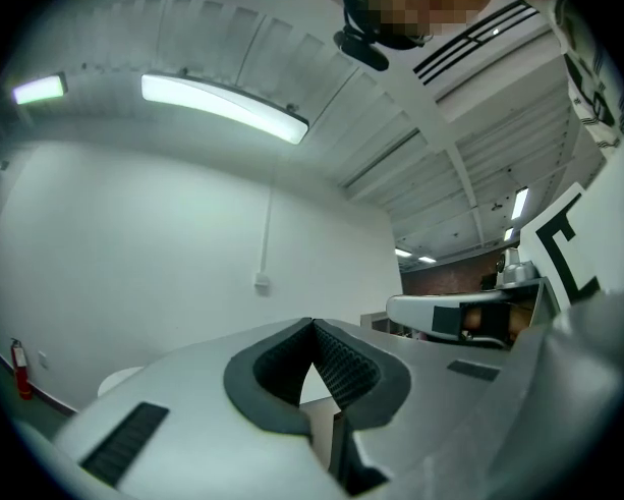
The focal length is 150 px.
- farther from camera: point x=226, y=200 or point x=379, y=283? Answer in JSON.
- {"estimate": "point x=379, y=283"}
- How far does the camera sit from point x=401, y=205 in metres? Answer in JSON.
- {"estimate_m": 2.19}
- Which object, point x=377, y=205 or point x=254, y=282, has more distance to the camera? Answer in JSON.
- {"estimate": "point x=377, y=205"}
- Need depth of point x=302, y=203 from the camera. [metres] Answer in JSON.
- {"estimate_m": 1.40}
